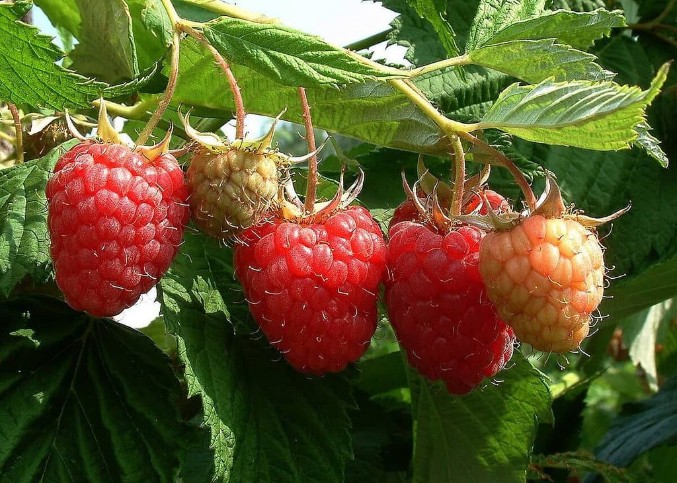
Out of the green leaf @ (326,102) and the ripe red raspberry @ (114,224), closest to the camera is the ripe red raspberry.
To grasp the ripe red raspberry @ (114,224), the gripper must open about 1.7 centimetres.
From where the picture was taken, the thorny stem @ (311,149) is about 16.8 centimetres away.
